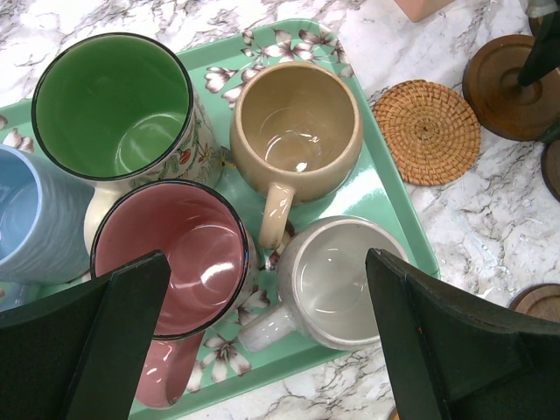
Operator: Is it a move to the right to line the TCP up with the mint-green tray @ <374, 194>?
Robot: yes
Operator: which way to nudge the arm for the tan cup @ <296, 133>, left or right
Robot: right
Operator: In which direction and by how much should the end effector translate sideways to align with the woven coaster @ <430, 127> in millimeters? Use signs: + is right.
Robot: 150
Operator: tcp to the pink cup @ <179, 218> along the approach axis, how far
Answer in millimeters.
Robot: 86
Operator: Figure out the distance from the fingertips to the green cup @ <119, 118>. Answer in millimeters.
Robot: 211
Operator: How far do I need to slide sideways to line up with the pink cup @ <179, 218> in millimeters? Positive means right.
Robot: -71
